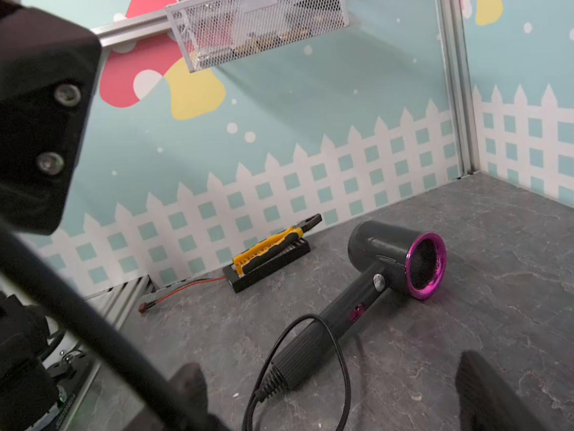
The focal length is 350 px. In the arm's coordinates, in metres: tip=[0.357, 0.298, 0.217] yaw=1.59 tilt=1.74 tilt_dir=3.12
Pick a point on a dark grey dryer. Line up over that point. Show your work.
Dark grey dryer: at (396, 256)
Where the gripper would land: below the picture
Gap right in the picture ≈ 0.053 m
Gap up in the picture ≈ 0.296 m
Picture right, in the arm's axes = (cos(yaw), sin(yaw)) = (cos(1.59), sin(1.59)) = (-0.019, 1.000)
Picture up, in the arm's axes = (-sin(yaw), cos(yaw)) = (-1.000, -0.019)
Move = gap right × picture right + gap up × picture up = 0.053 × (-0.019, 1.000) + 0.296 × (-1.000, -0.019) = (-0.297, 0.047) m
Target = tip + move = (0.357, 0.298) + (-0.297, 0.047) = (0.060, 0.345) m
Length of the move = √((-0.297)² + 0.047²) = 0.301 m
Lined up before the move (within 0.02 m)? 0.301 ≥ 0.02, so no
